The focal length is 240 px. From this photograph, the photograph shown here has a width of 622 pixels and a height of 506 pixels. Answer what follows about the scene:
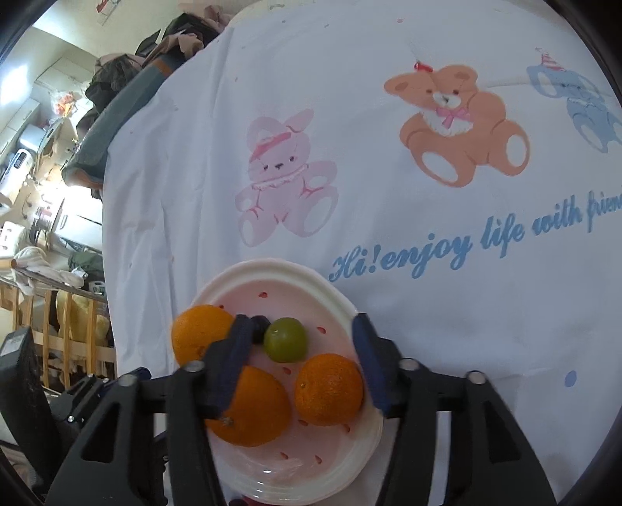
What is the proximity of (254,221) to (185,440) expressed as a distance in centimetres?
18.9

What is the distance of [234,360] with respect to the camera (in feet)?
0.300

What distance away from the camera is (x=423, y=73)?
14.8 cm

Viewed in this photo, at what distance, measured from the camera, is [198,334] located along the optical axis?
0.502 feet

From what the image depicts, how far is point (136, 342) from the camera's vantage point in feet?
0.805

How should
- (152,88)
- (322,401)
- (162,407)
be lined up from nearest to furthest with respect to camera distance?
(162,407) < (322,401) < (152,88)

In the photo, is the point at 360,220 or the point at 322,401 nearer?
the point at 322,401

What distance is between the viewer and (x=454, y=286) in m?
0.114

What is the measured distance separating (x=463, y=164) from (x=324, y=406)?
170 millimetres

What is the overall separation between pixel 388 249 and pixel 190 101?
45.5cm

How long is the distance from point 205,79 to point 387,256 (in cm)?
46.9

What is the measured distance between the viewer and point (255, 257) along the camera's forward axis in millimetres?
205

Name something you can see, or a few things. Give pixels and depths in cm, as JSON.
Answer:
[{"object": "plate", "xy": [331, 292], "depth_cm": 14.0}, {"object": "smooth green fruit", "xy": [286, 339], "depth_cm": 15.1}]

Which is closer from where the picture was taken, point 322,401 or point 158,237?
point 322,401

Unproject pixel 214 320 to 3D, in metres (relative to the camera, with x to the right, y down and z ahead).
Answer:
(-0.063, 0.045, 0.161)

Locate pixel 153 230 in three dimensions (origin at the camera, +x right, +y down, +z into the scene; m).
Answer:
(-0.214, -0.041, 0.300)

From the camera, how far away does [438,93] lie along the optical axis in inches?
5.45

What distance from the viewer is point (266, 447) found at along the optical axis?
0.484 ft
